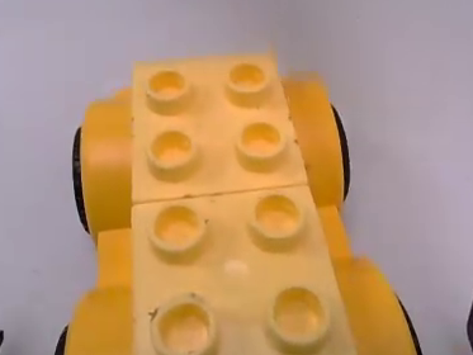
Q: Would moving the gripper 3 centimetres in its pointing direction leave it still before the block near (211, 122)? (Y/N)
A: N
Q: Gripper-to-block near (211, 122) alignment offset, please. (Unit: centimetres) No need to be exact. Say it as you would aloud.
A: left zero centimetres; up three centimetres
